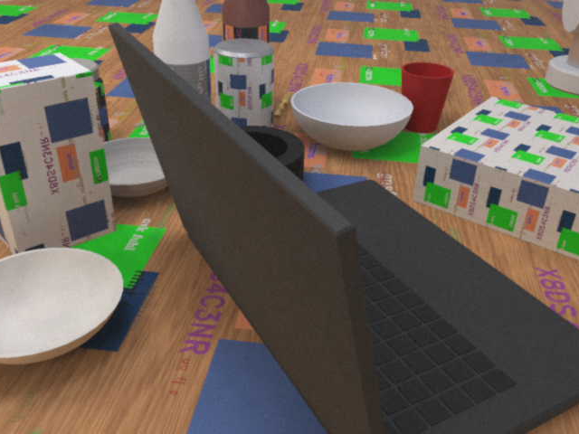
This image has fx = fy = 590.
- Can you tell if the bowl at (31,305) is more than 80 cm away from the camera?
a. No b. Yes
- a
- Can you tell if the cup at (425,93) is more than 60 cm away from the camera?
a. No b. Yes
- b
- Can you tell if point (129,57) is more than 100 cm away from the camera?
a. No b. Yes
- a
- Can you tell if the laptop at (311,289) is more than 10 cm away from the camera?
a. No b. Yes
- b
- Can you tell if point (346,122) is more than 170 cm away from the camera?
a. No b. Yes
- a
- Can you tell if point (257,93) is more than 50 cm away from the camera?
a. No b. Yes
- b
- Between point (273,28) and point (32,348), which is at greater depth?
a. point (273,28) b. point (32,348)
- a
